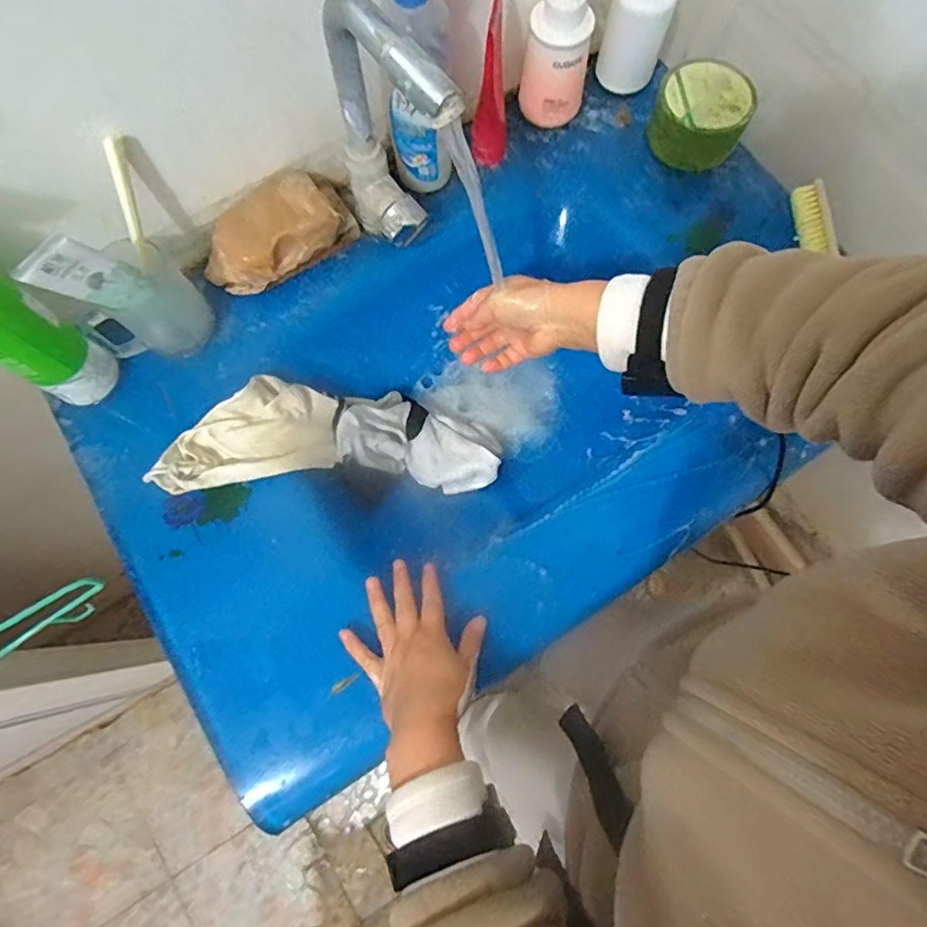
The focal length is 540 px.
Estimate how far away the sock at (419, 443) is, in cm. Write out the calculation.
Edge pixels: (336, 416), (499, 467)
Physical span ≈ 19.0 cm
Apparent span = √((499 - 336)² + (467 - 416)²) = 171 px
Distance from the camera = focal length · physical span / apparent span = 540 · 19.0 / 171 = 60.0 cm
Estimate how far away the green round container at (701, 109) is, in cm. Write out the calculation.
Edge pixels: (701, 59), (701, 172)
Physical span ≈ 12.4 cm
Apparent span = 172 - 59 = 113 px
Distance from the camera = focal length · physical span / apparent span = 540 · 12.4 / 113 = 59.3 cm
